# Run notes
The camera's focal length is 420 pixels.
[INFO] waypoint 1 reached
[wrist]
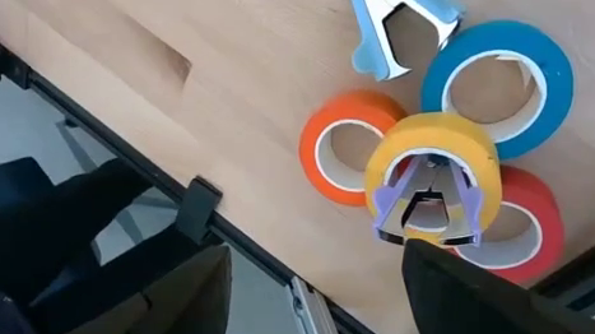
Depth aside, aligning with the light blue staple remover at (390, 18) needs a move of 5 cm to the right and 6 cm up.
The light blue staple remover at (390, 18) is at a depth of 21 cm.
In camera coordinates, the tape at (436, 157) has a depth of 19 cm.
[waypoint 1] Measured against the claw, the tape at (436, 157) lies right.
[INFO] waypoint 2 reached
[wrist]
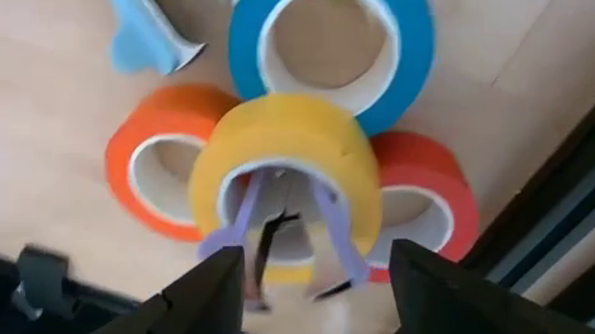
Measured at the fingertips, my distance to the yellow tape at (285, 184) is 3 cm.
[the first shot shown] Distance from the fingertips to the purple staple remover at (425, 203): 10 cm.
